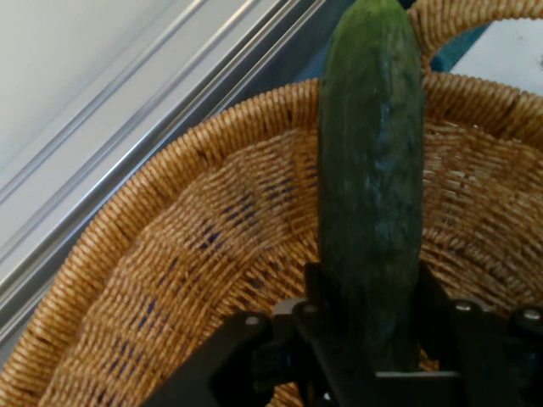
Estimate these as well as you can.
Point 47,366 is at a depth of 0.20 metres.
Point 109,363 is at a depth of 0.23 metres.
Point 115,377 is at a depth of 0.23 metres.
Point 248,82 is at a depth of 0.38 metres.
Point 51,179 is at a depth of 0.32 metres.
Point 80,83 is at a depth of 0.35 metres.
Seen from the camera, point 25,236 lies at a depth of 0.31 metres.
The straight-line distance between point 248,82 and point 25,236 is 0.18 metres.
